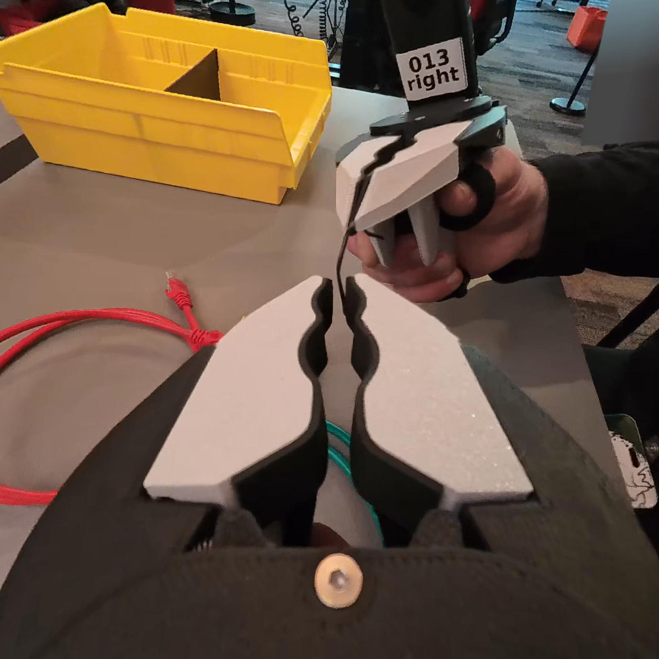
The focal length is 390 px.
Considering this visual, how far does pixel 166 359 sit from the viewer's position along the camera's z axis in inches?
11.24

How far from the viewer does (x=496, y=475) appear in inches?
2.58

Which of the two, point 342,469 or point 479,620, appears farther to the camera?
point 342,469

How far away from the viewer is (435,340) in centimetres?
9.5

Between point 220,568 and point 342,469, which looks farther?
point 342,469

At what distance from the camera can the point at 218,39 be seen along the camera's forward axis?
46.5 cm

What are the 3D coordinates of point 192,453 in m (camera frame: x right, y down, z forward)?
(-0.024, 0.022, 0.071)

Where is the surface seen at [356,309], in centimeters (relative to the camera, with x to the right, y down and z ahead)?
(0.9, -0.6, 12.1)

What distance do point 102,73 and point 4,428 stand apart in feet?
1.486

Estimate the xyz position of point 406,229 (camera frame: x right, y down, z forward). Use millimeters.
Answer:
(47, -59, 225)

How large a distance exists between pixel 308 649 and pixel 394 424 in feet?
0.123

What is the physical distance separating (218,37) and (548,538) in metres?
0.587

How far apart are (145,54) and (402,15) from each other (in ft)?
1.417

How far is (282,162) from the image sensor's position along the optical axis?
36.2 cm

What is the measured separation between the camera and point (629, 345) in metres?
1.296

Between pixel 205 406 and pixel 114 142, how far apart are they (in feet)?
1.336

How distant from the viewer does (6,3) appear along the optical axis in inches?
84.66

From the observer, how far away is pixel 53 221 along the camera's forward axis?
36.7cm

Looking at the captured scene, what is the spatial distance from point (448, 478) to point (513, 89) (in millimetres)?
3601

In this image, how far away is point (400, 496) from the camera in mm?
69
